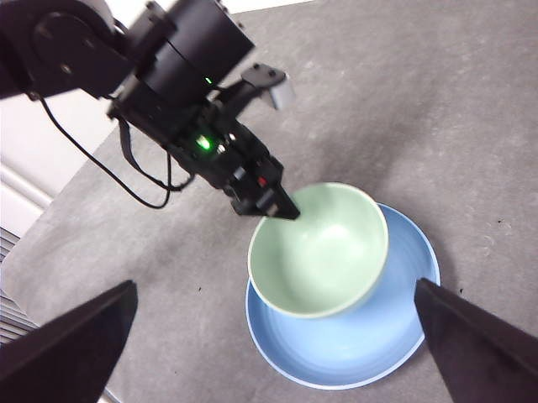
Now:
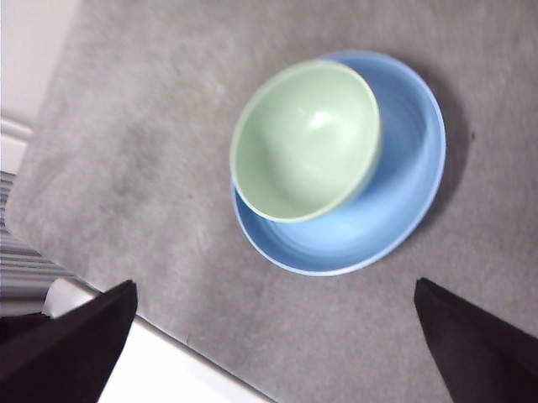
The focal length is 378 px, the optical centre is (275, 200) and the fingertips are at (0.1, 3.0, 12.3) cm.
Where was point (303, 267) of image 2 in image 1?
[299, 376]
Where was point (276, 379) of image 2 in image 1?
out of view
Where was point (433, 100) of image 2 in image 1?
[432, 252]
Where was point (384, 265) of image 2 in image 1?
[375, 391]
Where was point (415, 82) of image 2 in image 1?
[417, 233]
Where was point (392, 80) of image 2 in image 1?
[398, 225]
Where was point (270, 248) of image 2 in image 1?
[269, 350]
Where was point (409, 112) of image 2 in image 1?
[409, 255]
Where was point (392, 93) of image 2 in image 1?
[395, 236]
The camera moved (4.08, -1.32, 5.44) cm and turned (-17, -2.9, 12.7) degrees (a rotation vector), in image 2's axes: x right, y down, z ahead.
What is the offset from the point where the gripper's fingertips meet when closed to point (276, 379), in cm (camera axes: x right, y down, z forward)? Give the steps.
Same point in image 1: out of view, so can't triangulate
Depth by eye ≈ 33.5 cm
Right of the camera = (x - centre x) × depth / focal length = (276 - 275) × 33.5 / 378 = 0.1 cm
Down from the camera = (y - centre y) × depth / focal length = (379 - 200) × 33.5 / 378 = 15.9 cm
Offset = (right, down, depth) - fingertips = (0.1, 15.9, 33.5) - (0.1, 3.0, 12.3) = (0.0, 12.9, 21.2) cm
Between the fingers? no
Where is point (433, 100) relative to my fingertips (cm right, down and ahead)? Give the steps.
Same point in image 1: (432, 252)
Lens distortion: small
With the camera's turn undone = (432, 252) rotated by (17, 2.9, -12.7) degrees = (453, 100)
Shift in x = 453 - 433 = 20 px
Pixels from centre = 453 - 275 = 178 px
Depth = (focal length × move right - pixels from centre × move ahead) / shift = (378 × 4.08 - 178 × 5.44) / 20 = (1542.24 - 968.32) / 20 = 573.92 / 20 = 28.7 cm
Right of the camera ≈ 11.8 cm
Down from the camera ≈ -7.5 cm
Offset = (right, down, depth) - fingertips = (11.8, -7.5, 28.7) - (0.1, 3.0, 12.3) = (11.7, -10.5, 16.4) cm
Between the fingers? no
